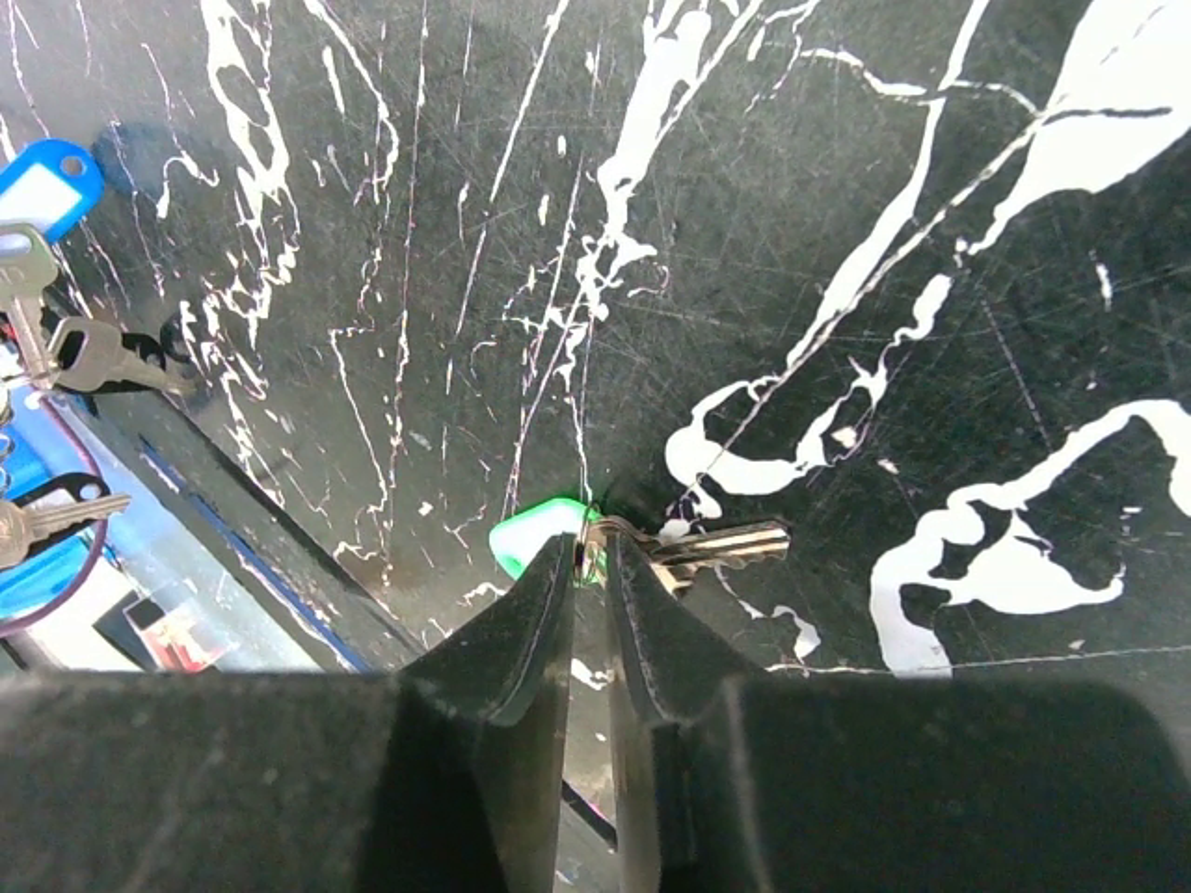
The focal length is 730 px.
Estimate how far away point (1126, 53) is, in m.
0.065
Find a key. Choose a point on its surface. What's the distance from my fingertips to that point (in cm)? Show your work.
Where the fingertips would meet: at (589, 551), depth ≈ 14.9 cm
Key: at (26, 259), depth ≈ 21.9 cm
Forward = object depth - fingertip depth = 21.9 - 14.9 = 7.0 cm
Right of the fingertips ≈ -17.2 cm
Down from the fingertips ≈ -7.9 cm
Distance = √(forward² + right² + down²) = √(7.0² + (-17.2)² + (-7.9)²) = 20.2 cm
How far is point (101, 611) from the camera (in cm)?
96.4
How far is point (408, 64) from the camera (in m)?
0.121
